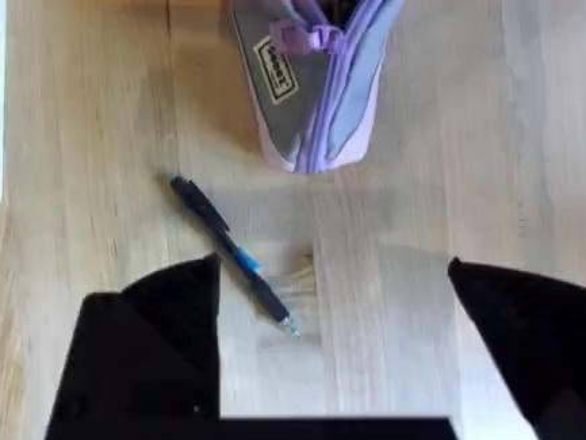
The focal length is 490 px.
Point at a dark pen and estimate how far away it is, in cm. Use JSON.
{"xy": [186, 188], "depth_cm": 35.6}
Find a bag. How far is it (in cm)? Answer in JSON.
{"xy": [311, 54], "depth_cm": 27.4}
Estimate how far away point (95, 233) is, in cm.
37.8
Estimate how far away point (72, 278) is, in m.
0.380
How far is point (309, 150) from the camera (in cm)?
30.1
